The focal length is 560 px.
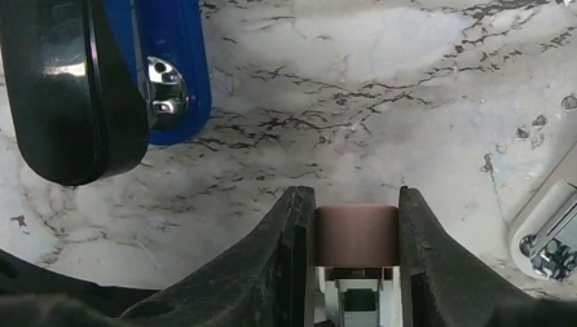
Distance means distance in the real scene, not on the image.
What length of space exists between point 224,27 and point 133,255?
0.107 m

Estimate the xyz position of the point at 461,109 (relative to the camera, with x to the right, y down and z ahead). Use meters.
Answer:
(0.060, -0.019, 0.187)

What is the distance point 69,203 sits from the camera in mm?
246

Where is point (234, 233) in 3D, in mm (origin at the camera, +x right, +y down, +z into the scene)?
(-20, 27, 232)

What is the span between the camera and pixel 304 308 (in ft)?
0.377

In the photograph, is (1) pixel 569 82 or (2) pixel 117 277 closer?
(1) pixel 569 82

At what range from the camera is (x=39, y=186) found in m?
0.247

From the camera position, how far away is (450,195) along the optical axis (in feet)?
0.660

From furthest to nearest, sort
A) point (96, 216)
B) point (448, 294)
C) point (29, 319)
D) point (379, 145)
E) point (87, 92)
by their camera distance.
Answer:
1. point (96, 216)
2. point (379, 145)
3. point (87, 92)
4. point (448, 294)
5. point (29, 319)

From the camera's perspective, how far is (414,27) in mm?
180

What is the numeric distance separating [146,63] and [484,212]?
0.129 m

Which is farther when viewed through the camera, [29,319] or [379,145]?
[379,145]

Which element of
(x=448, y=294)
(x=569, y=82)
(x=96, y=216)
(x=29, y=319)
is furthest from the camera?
(x=96, y=216)

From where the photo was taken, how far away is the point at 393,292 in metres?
0.221

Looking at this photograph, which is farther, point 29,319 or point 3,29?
point 3,29

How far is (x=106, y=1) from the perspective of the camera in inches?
6.14

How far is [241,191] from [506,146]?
101mm

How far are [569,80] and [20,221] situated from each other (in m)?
0.226

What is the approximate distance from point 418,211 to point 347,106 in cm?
8.6

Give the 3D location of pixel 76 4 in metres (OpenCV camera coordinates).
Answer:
(-0.052, -0.040, 0.148)

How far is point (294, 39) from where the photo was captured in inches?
7.60

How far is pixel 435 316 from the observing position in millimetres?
66

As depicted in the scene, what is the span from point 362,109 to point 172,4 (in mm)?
73
